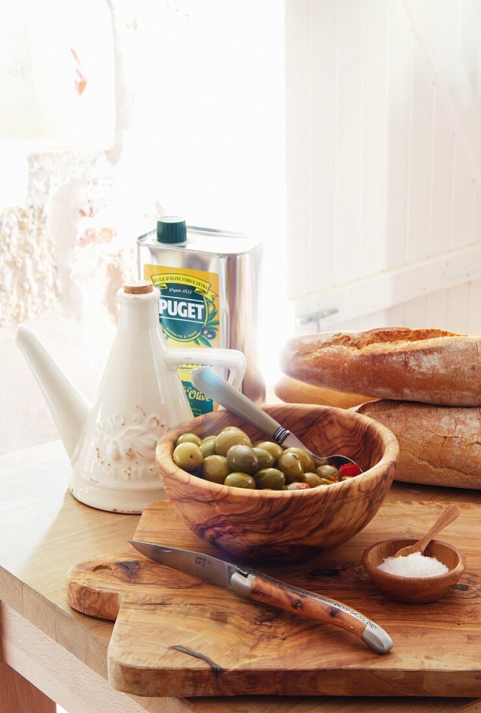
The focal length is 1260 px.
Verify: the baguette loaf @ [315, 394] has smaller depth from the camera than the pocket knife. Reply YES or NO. NO
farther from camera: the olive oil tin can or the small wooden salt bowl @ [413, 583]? Farther: the olive oil tin can
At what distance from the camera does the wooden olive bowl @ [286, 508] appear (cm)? Around 87.0 cm.
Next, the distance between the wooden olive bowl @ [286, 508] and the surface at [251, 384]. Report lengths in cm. Estimated: 34.1 cm.
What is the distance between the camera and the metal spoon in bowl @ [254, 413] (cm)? Its depth is about 99.8 cm.
